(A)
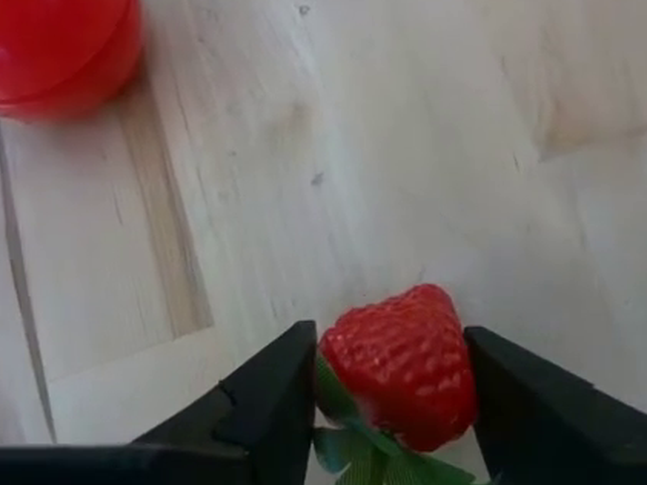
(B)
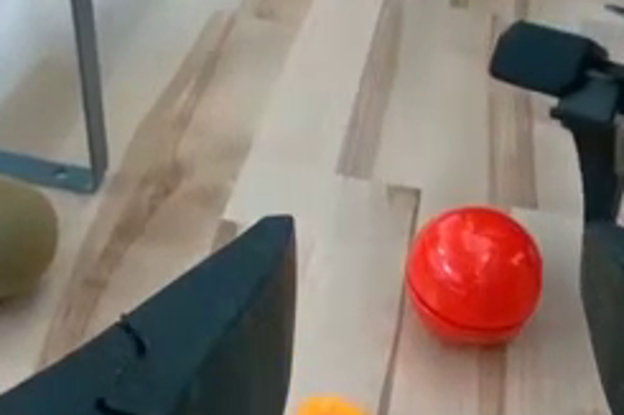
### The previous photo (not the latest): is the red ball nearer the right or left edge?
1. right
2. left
2

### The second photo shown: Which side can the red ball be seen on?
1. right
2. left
1

